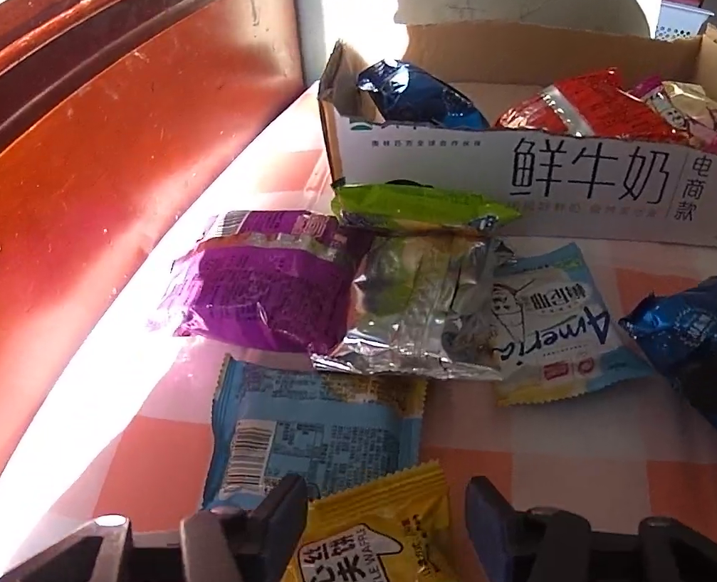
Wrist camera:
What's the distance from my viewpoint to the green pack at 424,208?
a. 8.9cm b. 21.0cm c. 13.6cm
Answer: b
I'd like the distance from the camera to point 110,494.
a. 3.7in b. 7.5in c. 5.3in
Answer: b
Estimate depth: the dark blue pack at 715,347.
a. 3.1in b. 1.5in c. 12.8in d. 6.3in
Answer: d
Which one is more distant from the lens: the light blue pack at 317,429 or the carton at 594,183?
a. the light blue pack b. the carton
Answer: b
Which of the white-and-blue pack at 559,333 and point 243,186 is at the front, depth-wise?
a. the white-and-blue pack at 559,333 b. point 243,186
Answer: a
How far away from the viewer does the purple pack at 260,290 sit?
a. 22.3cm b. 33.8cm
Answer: a
